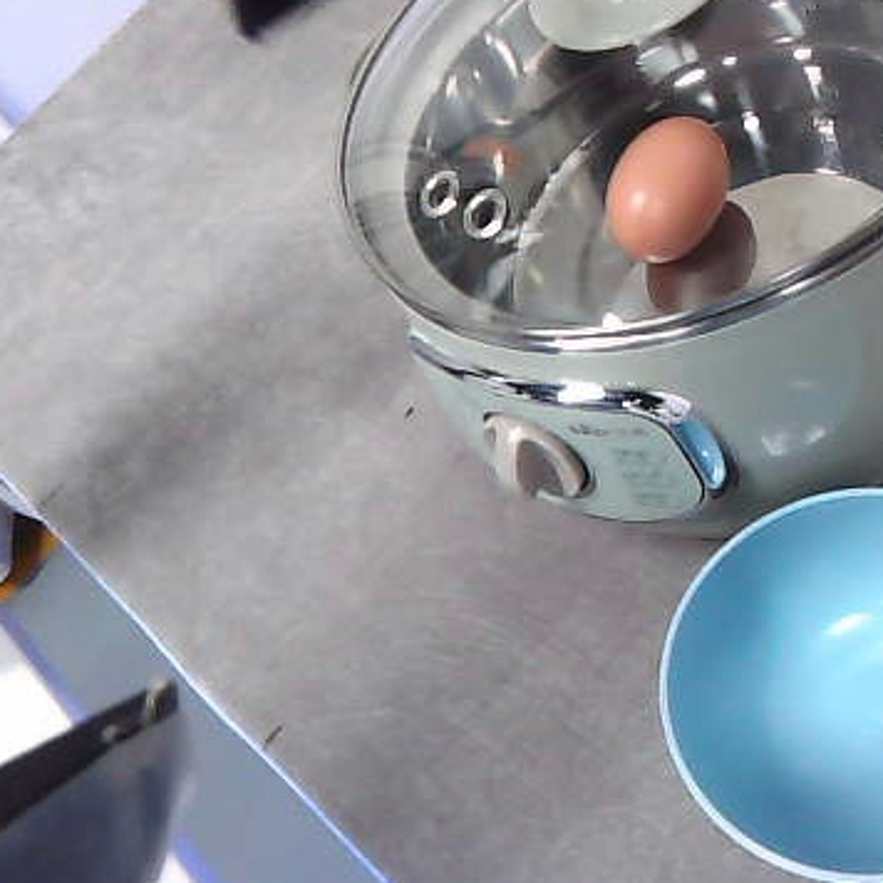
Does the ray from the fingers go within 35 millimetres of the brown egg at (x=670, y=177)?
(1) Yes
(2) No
2
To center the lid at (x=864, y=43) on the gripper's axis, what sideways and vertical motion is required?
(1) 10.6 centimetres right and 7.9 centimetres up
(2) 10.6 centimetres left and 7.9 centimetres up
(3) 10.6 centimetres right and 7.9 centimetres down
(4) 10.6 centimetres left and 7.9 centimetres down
1
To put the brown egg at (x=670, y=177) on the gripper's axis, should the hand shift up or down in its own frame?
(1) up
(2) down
1
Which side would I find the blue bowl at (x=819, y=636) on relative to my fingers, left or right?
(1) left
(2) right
2
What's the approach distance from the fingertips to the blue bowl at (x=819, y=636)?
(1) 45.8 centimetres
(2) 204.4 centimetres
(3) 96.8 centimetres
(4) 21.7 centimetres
4
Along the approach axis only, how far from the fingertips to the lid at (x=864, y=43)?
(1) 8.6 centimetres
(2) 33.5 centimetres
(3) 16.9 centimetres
2
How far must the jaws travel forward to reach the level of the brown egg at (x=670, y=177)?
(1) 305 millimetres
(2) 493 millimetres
1
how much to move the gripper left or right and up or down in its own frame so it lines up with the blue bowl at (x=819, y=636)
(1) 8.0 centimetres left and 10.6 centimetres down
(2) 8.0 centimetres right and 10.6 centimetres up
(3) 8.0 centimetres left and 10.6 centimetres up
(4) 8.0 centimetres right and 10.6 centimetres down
4
